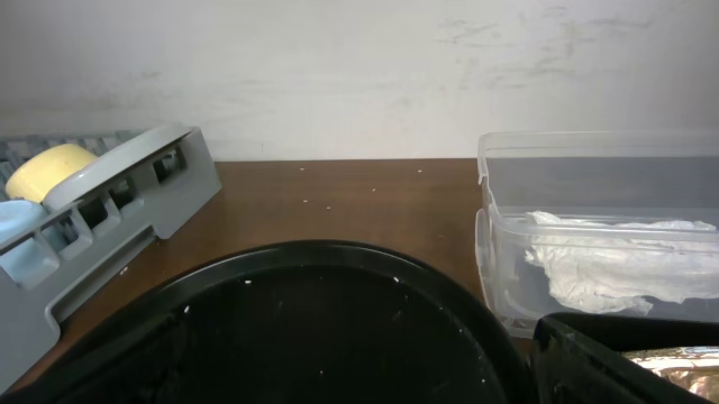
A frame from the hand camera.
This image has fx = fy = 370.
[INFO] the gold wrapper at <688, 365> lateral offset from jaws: 0.205 m to the right
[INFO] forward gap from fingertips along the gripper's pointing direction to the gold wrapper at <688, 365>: 0.092 m
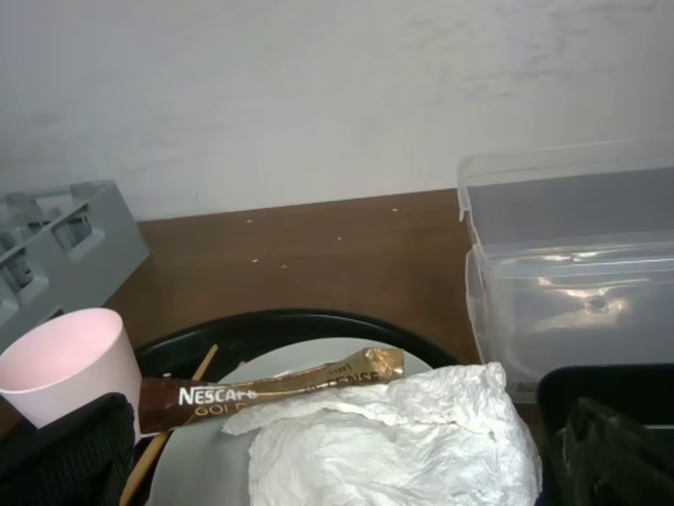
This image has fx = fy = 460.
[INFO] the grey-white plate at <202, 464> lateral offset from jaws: 0.093 m to the left
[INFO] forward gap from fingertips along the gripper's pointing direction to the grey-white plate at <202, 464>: 0.134 m
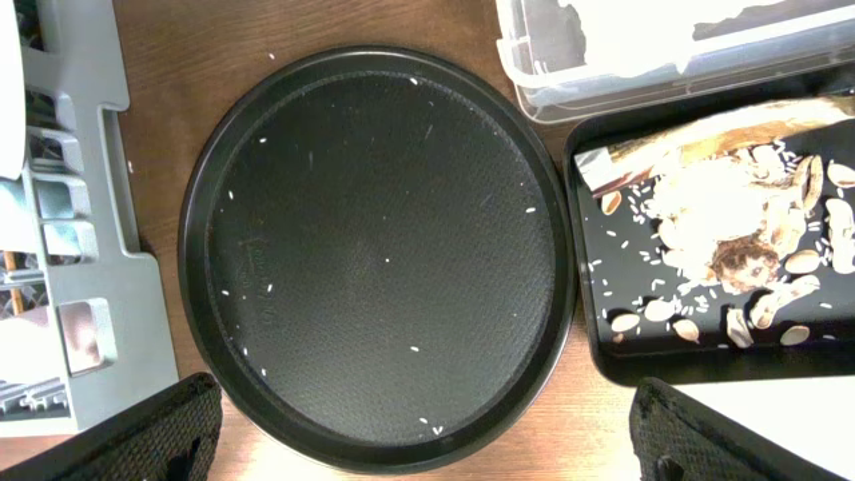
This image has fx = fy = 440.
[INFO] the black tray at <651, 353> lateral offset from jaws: 0.168 m to the right
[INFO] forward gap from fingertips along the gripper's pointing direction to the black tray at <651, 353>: 0.187 m
